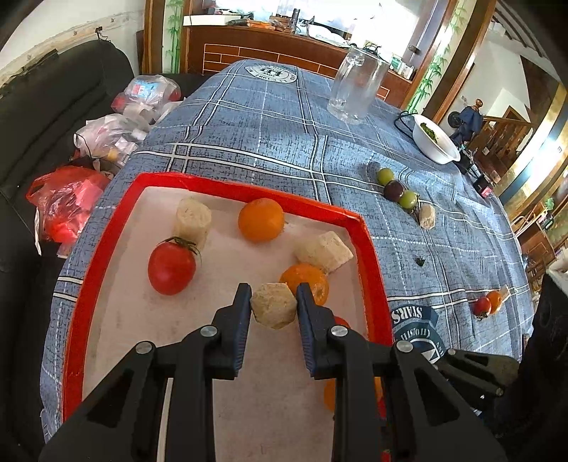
(1) Is the strip of image to the left of the red tomato at (172, 260) narrower than the strip to its right?
Solution: Yes.
(2) If a person looks straight into the lens, is the red tomato at (172, 260) on their right side relative to the orange at (261, 219)?
Solution: Yes.
